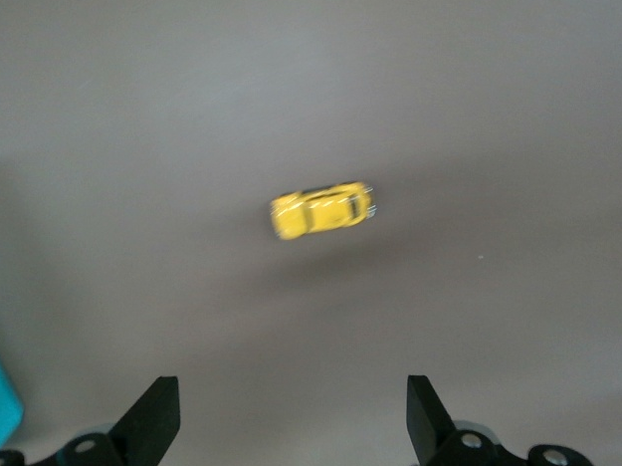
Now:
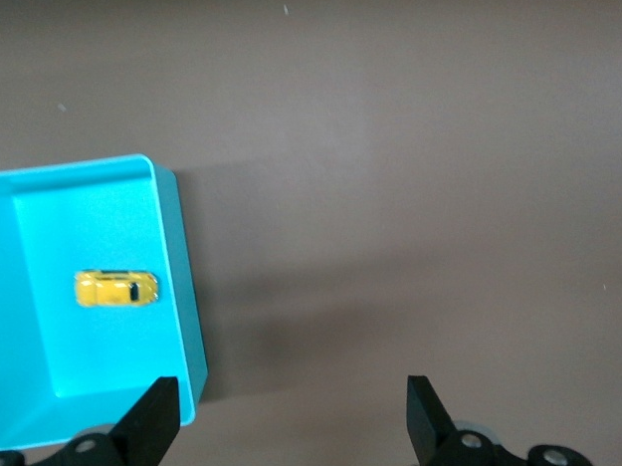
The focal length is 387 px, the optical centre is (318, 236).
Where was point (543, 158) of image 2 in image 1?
[385, 113]
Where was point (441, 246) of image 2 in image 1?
[271, 239]
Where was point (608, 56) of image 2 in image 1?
out of view
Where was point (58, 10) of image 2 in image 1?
out of view
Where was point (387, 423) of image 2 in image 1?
[249, 435]
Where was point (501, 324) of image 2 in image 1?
[360, 318]
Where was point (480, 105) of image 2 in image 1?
[288, 51]
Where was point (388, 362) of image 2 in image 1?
[235, 375]
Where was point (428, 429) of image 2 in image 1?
on the gripper
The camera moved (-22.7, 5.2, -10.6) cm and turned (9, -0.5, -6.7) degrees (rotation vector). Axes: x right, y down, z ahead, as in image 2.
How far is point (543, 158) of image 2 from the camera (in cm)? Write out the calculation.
Match in image 1: (385, 113)
Lens distortion: small
Corrected for the turn = (385, 113) rotated by (-9, 0.5, 6.7) degrees = (396, 185)
Disparity in x = 396 - 543 = -147 px
Pixels from centre = 396 - 318 = 78 px
Depth = (focal length * move right - pixels from centre * move ahead) / disparity = (387 * (-22.7) - 78 * (-10.6)) / (-147) = (-8784.9 - (-826.8)) / (-147) = -7958.1 / (-147) = 54.1 cm
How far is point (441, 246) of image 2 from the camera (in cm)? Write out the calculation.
Match in image 1: (271, 239)
Lens distortion: small
Corrected for the turn = (271, 239) rotated by (-9, 0.5, 6.7) degrees = (270, 295)
Disparity in x = 270 - 441 = -171 px
Pixels from centre = 270 - 318 = -48 px
Depth = (focal length * move right - pixels from centre * move ahead) / disparity = (387 * (-22.7) - (-48) * (-10.6)) / (-171) = (-8784.9 - 508.8) / (-171) = -9293.7 / (-171) = 54.3 cm
